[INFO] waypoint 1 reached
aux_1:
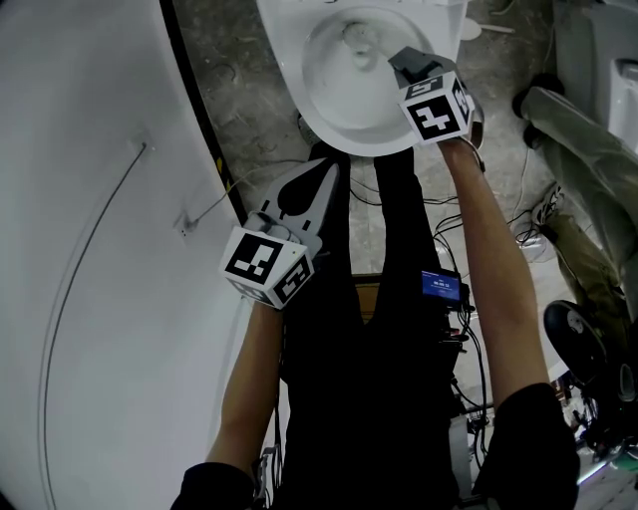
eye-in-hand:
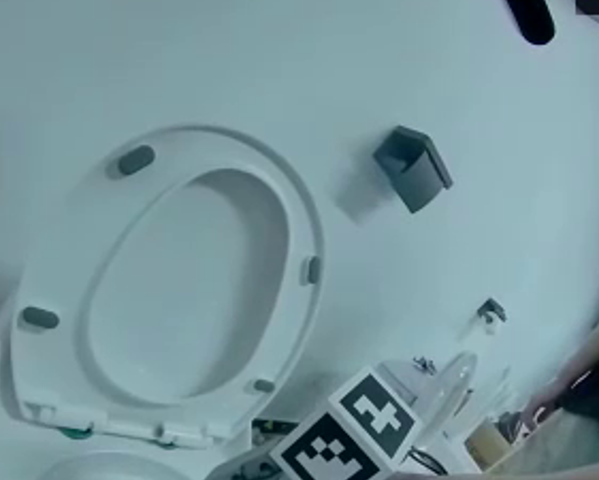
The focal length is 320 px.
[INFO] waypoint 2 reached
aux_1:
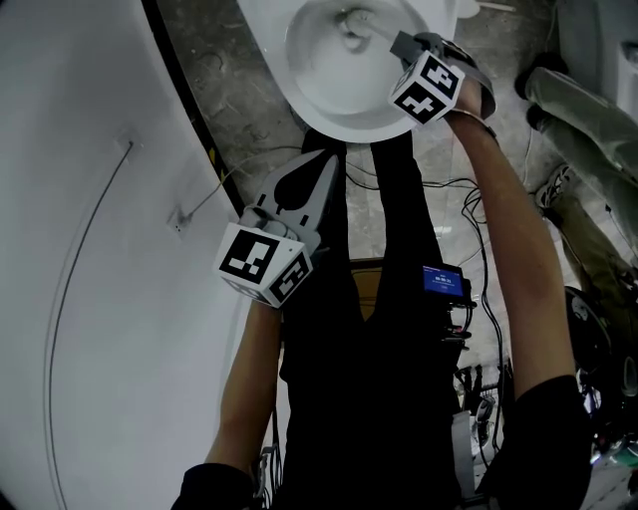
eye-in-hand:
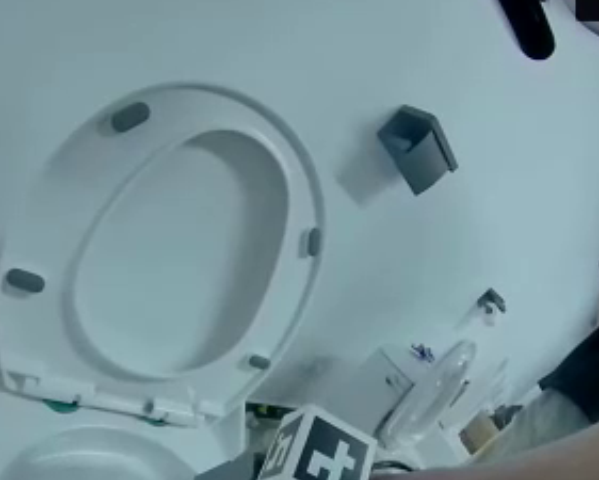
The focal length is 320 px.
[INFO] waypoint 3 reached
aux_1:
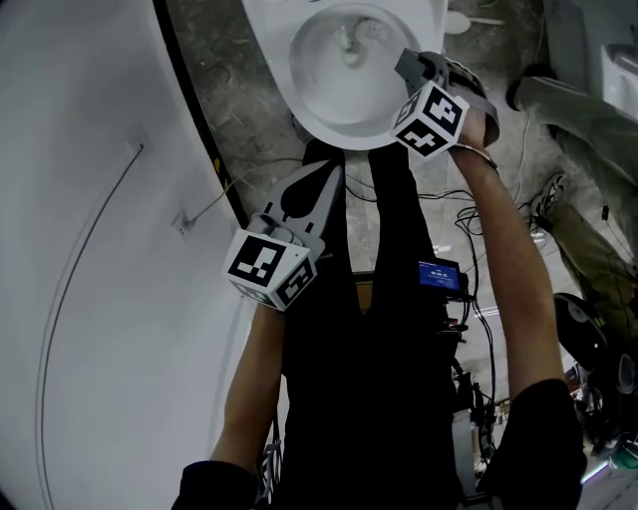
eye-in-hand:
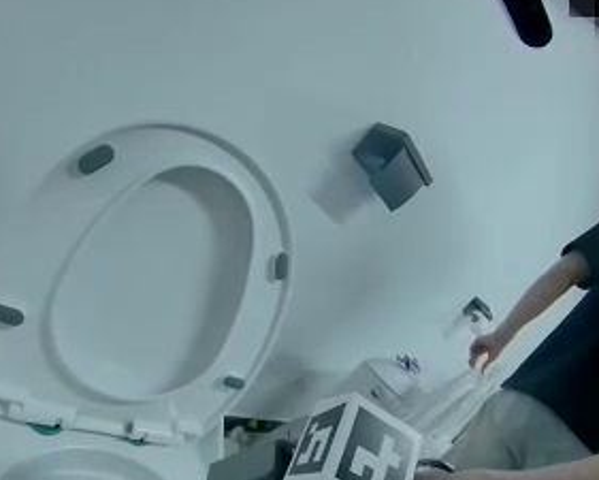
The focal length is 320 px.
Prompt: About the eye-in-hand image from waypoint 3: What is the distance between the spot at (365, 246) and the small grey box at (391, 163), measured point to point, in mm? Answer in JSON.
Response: {"value_mm": 296}

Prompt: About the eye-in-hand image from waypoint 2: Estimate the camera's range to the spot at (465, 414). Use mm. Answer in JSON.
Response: {"value_mm": 1570}

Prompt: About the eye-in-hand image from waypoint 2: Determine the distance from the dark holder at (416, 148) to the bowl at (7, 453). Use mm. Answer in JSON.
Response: {"value_mm": 901}

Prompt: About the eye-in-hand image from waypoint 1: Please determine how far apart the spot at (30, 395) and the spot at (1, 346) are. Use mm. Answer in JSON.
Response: {"value_mm": 70}

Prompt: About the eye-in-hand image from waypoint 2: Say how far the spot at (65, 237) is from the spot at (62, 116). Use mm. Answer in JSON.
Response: {"value_mm": 356}

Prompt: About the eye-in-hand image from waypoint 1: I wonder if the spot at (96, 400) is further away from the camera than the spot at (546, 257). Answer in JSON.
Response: {"value": false}

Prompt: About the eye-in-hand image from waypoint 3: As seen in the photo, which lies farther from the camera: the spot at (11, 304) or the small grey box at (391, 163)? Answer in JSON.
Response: {"value": "small grey box at (391, 163)"}

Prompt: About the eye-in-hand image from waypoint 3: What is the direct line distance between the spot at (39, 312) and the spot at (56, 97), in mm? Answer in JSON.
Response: {"value_mm": 413}

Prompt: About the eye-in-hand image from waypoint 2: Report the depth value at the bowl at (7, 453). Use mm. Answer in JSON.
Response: {"value_mm": 207}

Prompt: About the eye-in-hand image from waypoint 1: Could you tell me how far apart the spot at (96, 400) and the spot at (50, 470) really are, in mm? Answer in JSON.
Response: {"value_mm": 108}

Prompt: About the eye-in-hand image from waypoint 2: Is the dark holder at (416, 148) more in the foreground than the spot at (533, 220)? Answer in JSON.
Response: {"value": true}

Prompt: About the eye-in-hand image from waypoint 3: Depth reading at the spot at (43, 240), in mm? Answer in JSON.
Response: {"value_mm": 283}

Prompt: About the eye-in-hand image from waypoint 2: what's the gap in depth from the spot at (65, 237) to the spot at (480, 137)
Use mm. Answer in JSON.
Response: {"value_mm": 690}

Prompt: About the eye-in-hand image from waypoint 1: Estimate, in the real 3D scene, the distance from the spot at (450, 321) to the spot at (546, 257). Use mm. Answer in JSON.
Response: {"value_mm": 696}

